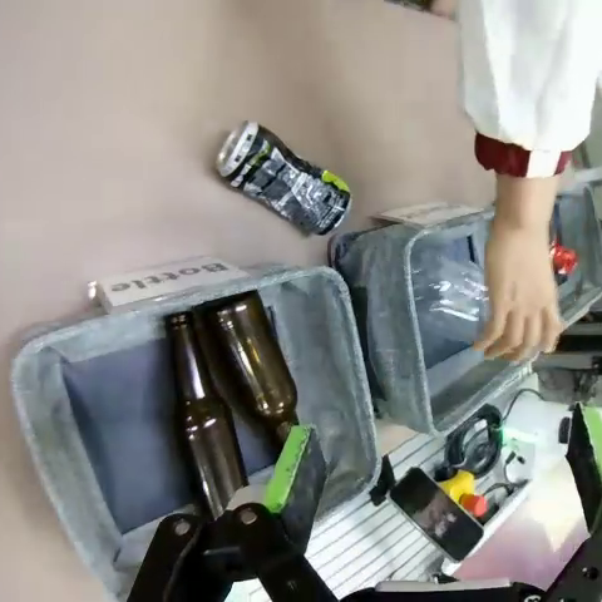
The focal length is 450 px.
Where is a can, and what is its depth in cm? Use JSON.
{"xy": [256, 162], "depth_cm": 38.2}
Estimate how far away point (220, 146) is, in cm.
40.3
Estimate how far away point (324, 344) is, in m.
0.436
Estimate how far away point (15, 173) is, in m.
0.278
